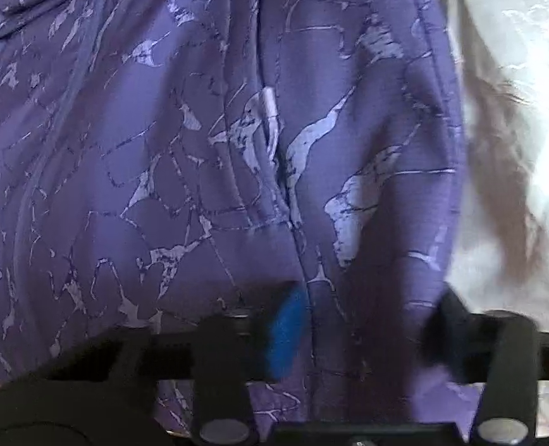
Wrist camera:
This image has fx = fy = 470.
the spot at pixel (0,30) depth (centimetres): 35.3
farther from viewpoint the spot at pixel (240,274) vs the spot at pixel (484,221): spot at pixel (240,274)
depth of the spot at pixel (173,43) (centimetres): 23.2
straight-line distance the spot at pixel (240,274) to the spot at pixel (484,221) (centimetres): 8.8
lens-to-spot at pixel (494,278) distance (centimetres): 13.9
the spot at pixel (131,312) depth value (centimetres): 19.6
